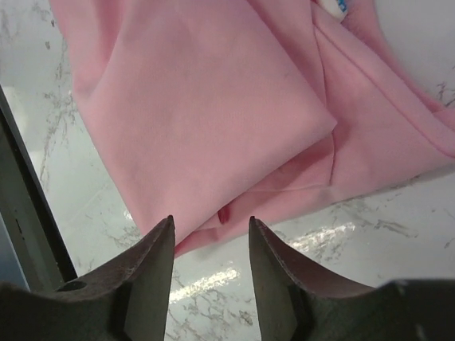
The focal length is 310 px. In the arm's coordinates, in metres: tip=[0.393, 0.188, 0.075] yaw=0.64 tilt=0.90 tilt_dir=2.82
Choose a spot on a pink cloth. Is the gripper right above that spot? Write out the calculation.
Pink cloth: pixel (231, 106)
Going straight down, the gripper lands at: (265, 205)
Offset right in the picture ≈ -0.009 m
Offset up in the picture ≈ 0.059 m
Picture right, in the arm's axes = (cos(yaw), sin(yaw)) = (cos(0.64), sin(0.64)) = (0.802, 0.597)
Picture up, in the arm's axes = (-sin(yaw), cos(yaw)) = (-0.597, 0.802)
Move = offset right × picture right + offset up × picture up = -0.009 × (0.802, 0.597) + 0.059 × (-0.597, 0.802) = (-0.042, 0.042) m
New position = tip + move = (0.393, 0.188) + (-0.042, 0.042) = (0.351, 0.230) m
Length of the move = √((-0.042)² + 0.042²) = 0.059 m
Lined up (within 0.02 m)? 0.059 ≥ 0.02, so no
